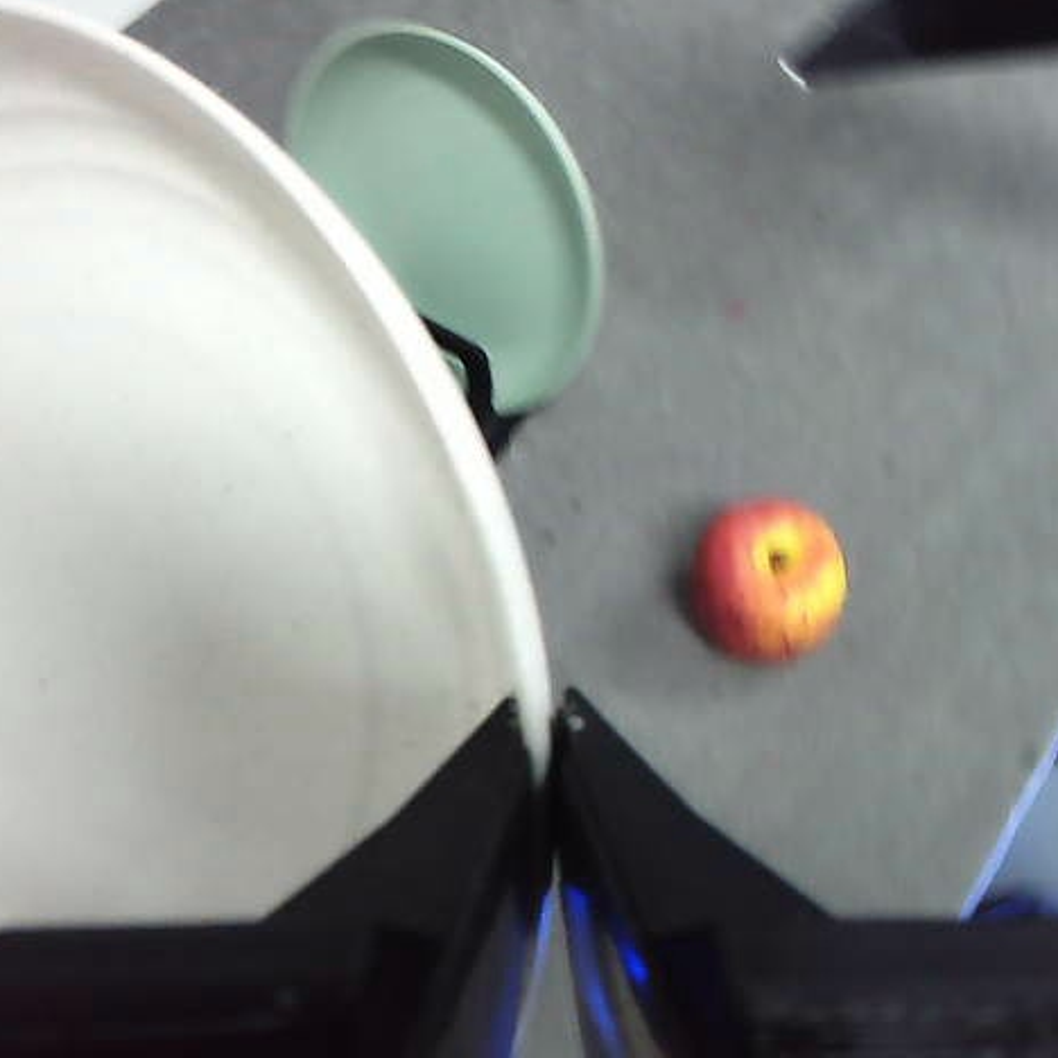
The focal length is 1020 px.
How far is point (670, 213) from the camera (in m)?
0.640
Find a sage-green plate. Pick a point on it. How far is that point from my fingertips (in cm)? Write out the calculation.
Where the fingertips would meet: at (543, 724), depth ≈ 13.3 cm
Sage-green plate: at (423, 136), depth ≈ 51.7 cm
Ahead = object depth - fingertip depth = 51.7 - 13.3 = 38.4 cm
Right of the fingertips ≈ -6.0 cm
Down from the fingertips ≈ -21.8 cm
Straight-line distance = √(ahead² + right² + down²) = √(38.4² + (-6.0)² + (-21.8)²) = 44.6 cm
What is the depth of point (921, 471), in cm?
53.7
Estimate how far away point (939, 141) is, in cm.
64.6
